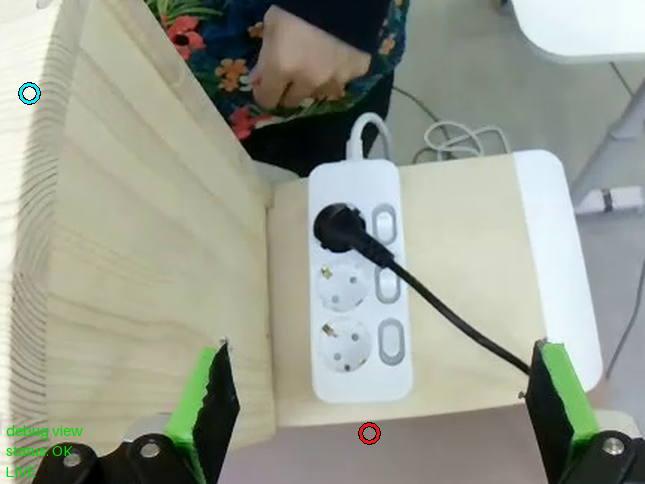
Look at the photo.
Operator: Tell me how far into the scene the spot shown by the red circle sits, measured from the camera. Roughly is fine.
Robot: 429 mm
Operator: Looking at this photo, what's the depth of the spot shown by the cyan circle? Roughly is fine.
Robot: 152 mm
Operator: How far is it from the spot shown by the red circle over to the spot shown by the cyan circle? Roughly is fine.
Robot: 369 mm
